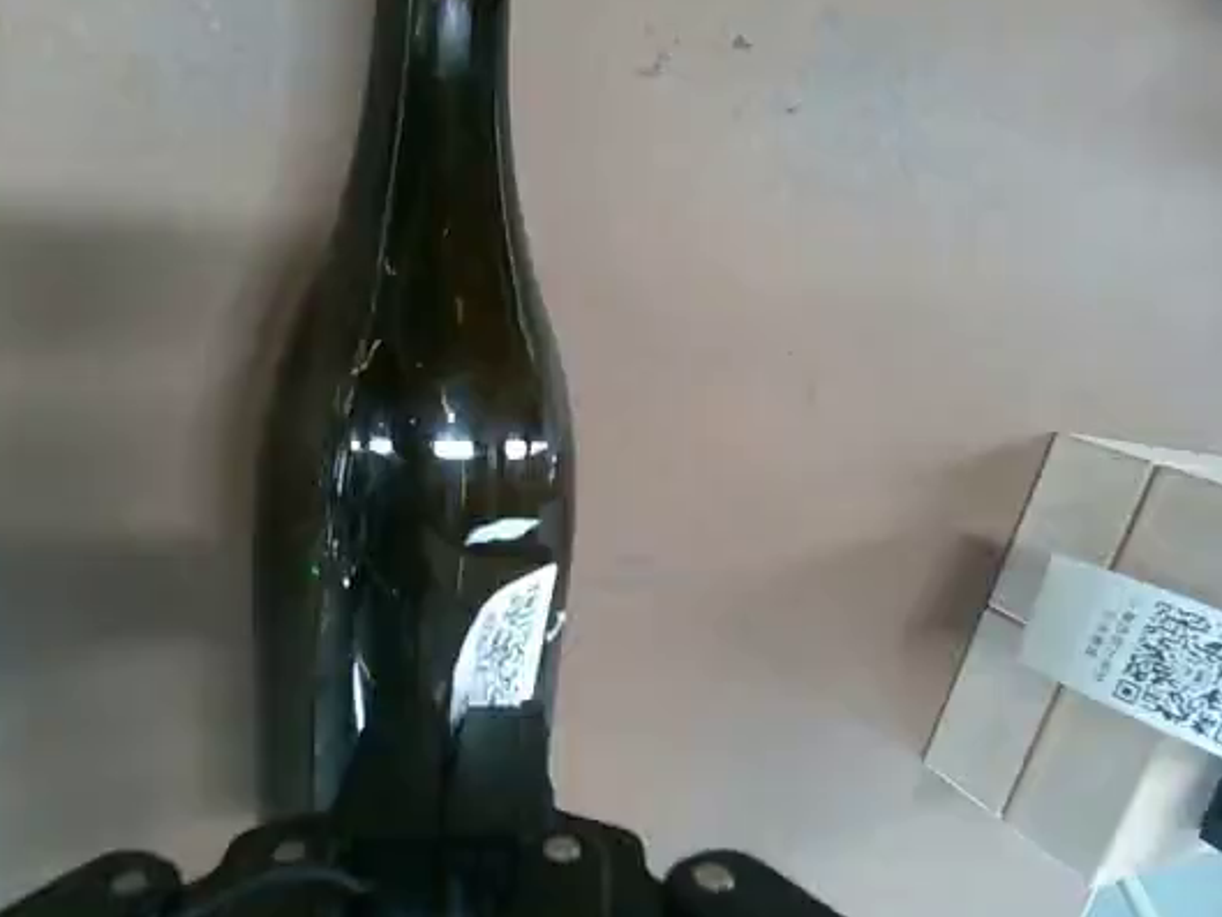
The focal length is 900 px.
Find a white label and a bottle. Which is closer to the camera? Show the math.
White label: at (1144, 650), depth ~ 35.2 cm
Bottle: at (426, 516), depth ~ 20.1 cm
Depths: 20.1 < 35.2
Answer: bottle
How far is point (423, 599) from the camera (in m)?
0.204
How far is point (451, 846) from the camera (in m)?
0.108
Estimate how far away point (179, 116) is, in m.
0.220
